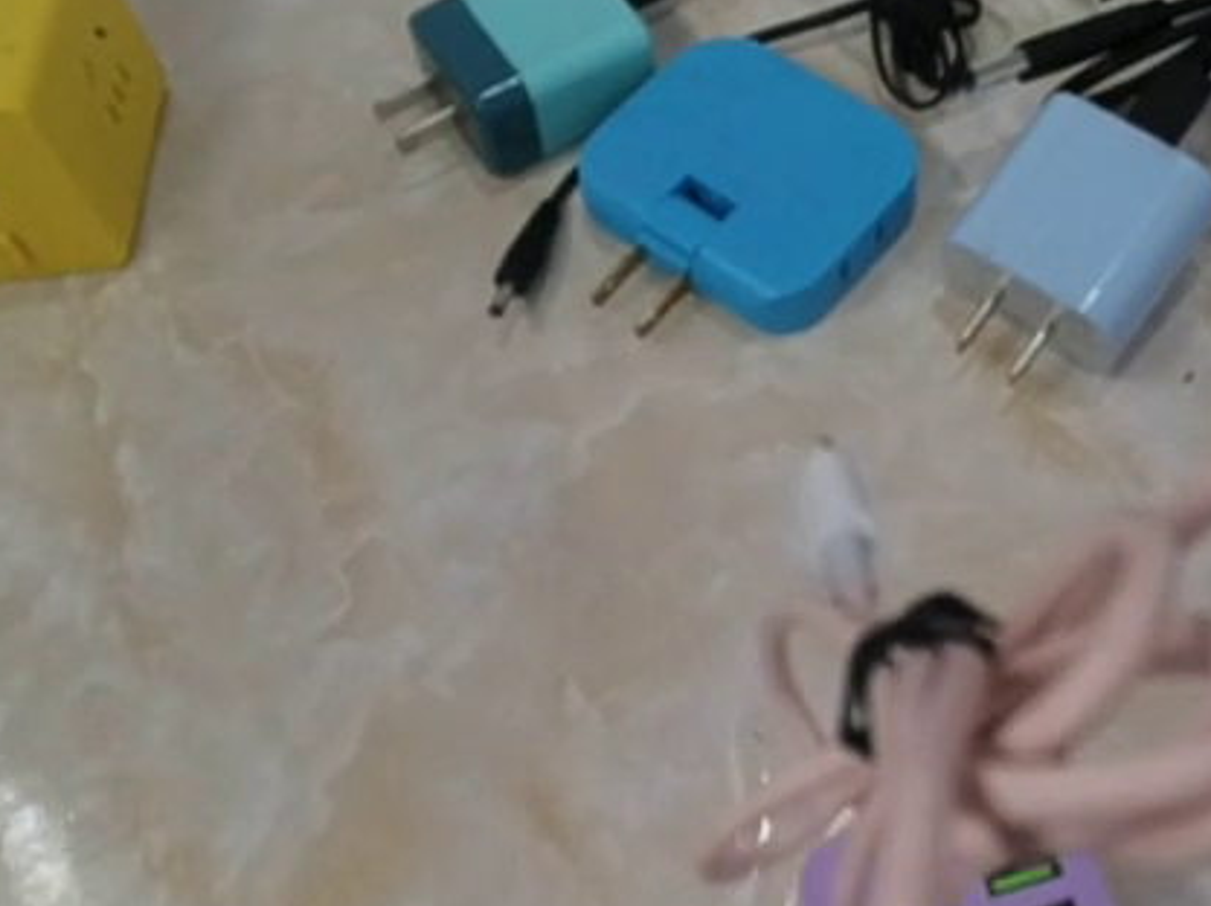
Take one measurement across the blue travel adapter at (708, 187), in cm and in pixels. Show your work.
True size ~ 7.2 cm
Opposite edges: (585, 190), (916, 184)
Apparent size = sqrt((916 - 585)**2 + (190 - 184)**2) = 331 px
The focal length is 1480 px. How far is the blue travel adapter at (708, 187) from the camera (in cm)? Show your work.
Depth = focal length * true size / apparent size = 1480 * 7.2 / 331 = 32.2 cm
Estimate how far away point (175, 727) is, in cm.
28.6
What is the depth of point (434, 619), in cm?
29.3
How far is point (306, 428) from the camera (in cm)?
31.1
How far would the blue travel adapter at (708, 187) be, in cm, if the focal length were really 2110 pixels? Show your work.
Depth = focal length * true size / apparent size = 2110 * 7.2 / 331 = 45.9 cm
